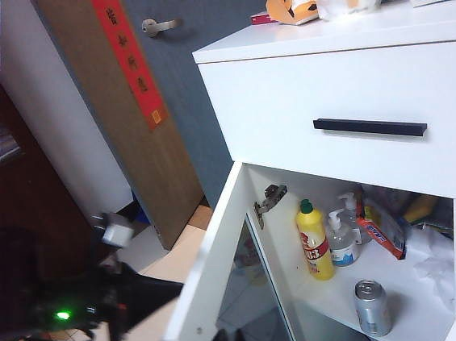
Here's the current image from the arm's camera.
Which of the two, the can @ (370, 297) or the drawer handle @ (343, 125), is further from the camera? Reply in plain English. The can.
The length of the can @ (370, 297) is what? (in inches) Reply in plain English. I make the can @ (370, 297) about 4.9 in.
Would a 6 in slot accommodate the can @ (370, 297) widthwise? yes
